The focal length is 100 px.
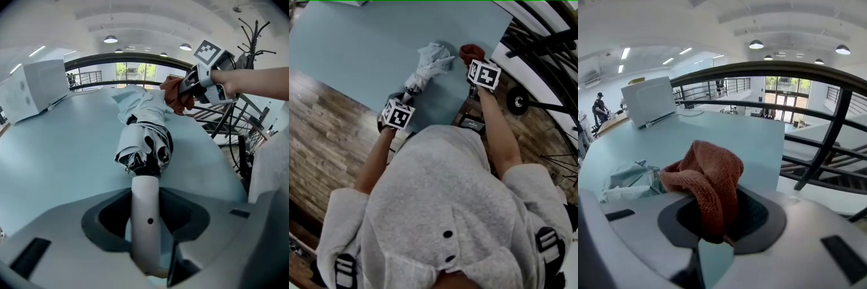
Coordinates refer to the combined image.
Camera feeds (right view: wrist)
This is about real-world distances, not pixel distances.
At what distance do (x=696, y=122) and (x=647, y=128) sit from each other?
29.4cm

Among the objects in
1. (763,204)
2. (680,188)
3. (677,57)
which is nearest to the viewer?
(763,204)

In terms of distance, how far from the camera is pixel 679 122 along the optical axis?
0.475m

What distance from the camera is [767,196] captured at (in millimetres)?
74

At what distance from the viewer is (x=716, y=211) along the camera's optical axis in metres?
0.073

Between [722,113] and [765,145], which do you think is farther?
[722,113]

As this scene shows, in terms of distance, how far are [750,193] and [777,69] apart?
1.692 ft

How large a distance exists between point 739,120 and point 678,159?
30.1 cm

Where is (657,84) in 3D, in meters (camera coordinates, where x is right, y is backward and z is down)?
(-0.388, -0.446, -0.352)

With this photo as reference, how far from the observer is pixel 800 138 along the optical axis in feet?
1.592

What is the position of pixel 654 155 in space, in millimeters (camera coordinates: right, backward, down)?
(-217, -272, 39)

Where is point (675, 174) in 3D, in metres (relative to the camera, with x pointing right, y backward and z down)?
(-0.046, -0.088, 0.030)

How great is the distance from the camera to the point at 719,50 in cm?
304.0

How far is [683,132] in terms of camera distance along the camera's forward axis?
38.0 centimetres

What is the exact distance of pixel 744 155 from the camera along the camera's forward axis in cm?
24.1

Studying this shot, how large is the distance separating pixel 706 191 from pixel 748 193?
0.037 meters

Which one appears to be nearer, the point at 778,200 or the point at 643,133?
the point at 778,200

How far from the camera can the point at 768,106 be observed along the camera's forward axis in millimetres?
474

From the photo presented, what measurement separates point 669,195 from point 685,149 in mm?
229

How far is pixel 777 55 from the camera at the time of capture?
3.399 m

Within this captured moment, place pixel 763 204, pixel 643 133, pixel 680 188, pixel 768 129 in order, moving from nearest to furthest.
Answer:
pixel 763 204, pixel 680 188, pixel 768 129, pixel 643 133

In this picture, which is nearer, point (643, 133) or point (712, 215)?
point (712, 215)

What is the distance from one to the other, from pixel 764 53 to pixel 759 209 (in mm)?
6510
